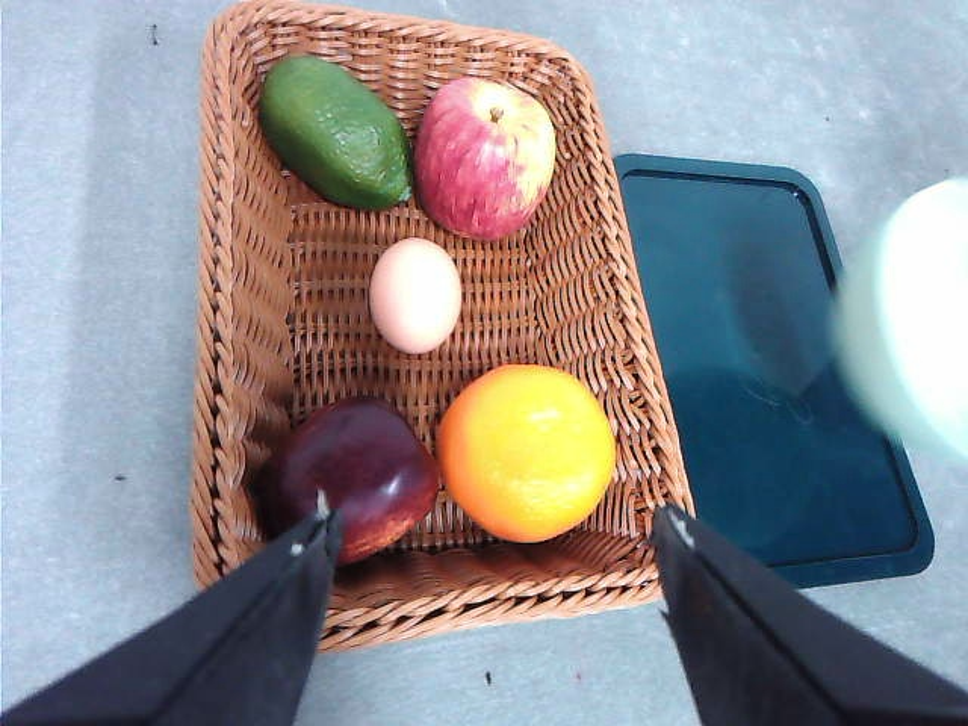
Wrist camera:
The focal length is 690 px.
is the orange over 30 mm wide
(A) Yes
(B) No
A
is the green fruit over 42 mm wide
(A) Yes
(B) No
A
is the egg over 60 mm wide
(A) No
(B) Yes
A
is the apple at (486, 136) over 100 mm wide
(A) Yes
(B) No
B
